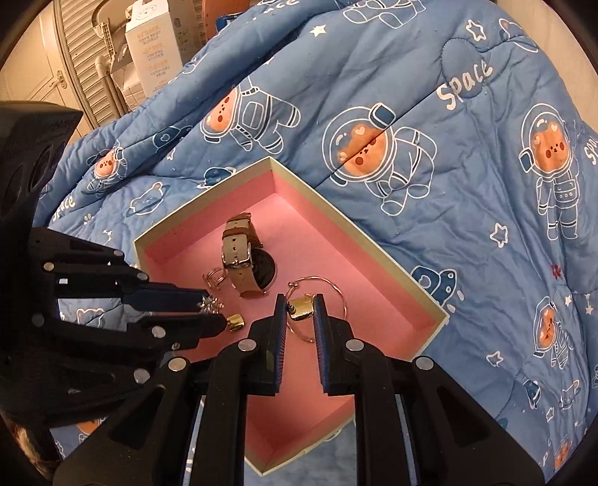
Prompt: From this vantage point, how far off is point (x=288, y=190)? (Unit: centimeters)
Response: 21.5

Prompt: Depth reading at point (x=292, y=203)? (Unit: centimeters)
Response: 22.6

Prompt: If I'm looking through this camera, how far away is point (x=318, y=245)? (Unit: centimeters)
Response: 20.6

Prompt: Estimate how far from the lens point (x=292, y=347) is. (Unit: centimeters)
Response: 16.0

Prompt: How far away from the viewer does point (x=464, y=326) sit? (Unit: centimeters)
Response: 15.4

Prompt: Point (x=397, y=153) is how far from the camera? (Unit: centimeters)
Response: 17.1

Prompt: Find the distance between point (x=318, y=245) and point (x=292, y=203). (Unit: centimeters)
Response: 5.2

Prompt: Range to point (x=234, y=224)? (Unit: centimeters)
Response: 15.6

